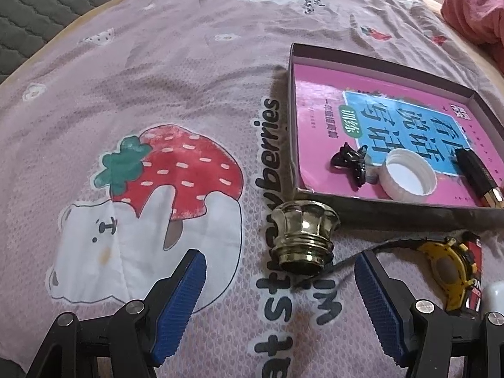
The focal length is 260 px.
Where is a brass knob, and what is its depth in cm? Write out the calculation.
Position in the image: (306, 234)
Edges: (305, 200), (305, 274)
Apparent size = 274 − 200 = 74 px
Physical size ≈ 4.4 cm
Distance = focal length × physical size / apparent size = 260 × 4.4 / 74 = 15.5 cm
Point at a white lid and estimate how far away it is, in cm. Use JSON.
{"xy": [408, 178], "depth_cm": 20.3}
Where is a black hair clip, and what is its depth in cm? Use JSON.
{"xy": [349, 159], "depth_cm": 19.9}
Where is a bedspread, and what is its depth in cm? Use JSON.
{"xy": [138, 98], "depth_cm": 23.2}
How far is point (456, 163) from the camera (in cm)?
24.1
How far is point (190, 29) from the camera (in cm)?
33.2
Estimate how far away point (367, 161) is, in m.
0.221
